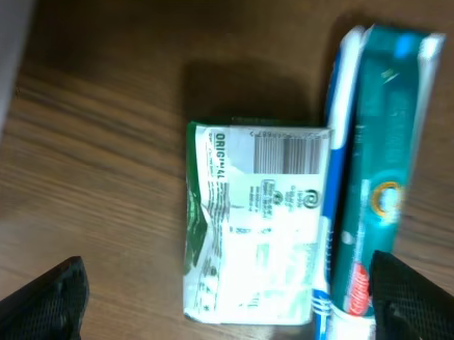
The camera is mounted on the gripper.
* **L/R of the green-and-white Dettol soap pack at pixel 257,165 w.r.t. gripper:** right
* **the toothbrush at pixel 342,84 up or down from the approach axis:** up
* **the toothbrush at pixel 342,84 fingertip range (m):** 0.094
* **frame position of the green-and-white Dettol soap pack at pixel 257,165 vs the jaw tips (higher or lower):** higher
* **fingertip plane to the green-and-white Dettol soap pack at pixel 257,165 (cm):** 4.0
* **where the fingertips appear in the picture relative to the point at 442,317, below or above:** above
